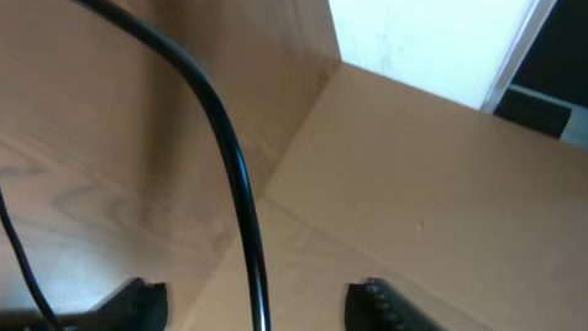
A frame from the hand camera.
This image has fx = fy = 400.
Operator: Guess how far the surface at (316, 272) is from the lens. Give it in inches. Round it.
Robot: It's roughly 37 inches from the lens.
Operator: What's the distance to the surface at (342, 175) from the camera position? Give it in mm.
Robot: 985 millimeters, roughly.
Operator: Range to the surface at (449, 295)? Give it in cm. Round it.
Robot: 86 centimeters from the camera.
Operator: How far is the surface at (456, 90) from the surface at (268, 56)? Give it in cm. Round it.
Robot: Estimated: 46 centimeters.
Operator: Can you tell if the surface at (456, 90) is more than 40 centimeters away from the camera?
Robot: Yes
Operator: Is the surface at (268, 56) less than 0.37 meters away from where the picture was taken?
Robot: No
